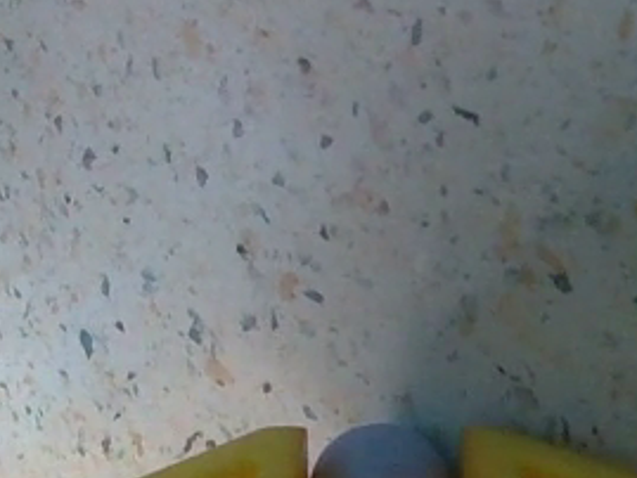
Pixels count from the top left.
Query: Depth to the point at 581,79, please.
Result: Close to 79 millimetres.
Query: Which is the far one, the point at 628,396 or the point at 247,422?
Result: The point at 247,422 is further away.
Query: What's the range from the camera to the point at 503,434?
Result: Around 88 millimetres.
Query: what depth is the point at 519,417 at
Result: Looks like 92 millimetres.
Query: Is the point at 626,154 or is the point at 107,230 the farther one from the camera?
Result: The point at 107,230, I'd say.
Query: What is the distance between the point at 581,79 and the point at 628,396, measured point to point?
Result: Roughly 28 millimetres.
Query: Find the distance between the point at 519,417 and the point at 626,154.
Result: About 29 millimetres, straight-line.
